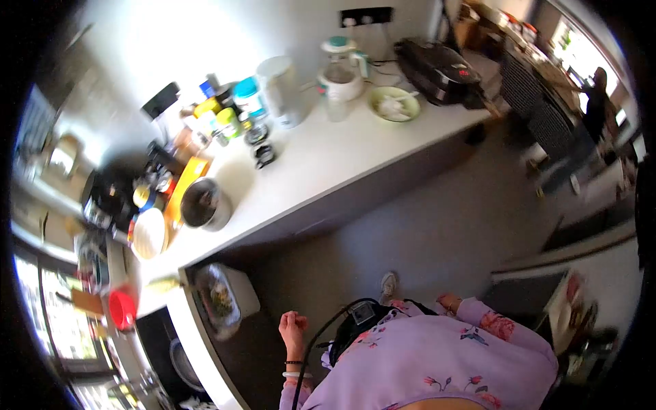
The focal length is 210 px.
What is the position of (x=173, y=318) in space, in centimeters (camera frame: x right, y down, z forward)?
(-62.0, 43.4, 55.4)

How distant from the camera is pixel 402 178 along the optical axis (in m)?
1.337

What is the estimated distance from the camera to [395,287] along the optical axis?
4.259ft

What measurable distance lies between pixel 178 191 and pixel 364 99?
847 mm

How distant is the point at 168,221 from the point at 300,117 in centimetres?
69.6

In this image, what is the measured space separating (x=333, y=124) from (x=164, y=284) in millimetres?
930

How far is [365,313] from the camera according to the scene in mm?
459

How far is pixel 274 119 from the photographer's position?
0.746m

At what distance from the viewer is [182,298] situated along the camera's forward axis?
574 millimetres

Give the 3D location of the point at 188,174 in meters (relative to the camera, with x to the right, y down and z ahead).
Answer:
(-0.605, -0.139, 0.724)

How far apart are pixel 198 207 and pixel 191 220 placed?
0.058 meters

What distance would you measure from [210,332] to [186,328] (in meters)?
0.097

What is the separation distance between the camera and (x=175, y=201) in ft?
2.268

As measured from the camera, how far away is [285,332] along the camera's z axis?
47.3 centimetres

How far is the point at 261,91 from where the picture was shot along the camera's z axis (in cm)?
72.7

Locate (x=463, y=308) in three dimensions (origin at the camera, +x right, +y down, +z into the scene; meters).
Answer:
(0.244, 0.190, 0.303)

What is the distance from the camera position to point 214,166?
746 millimetres
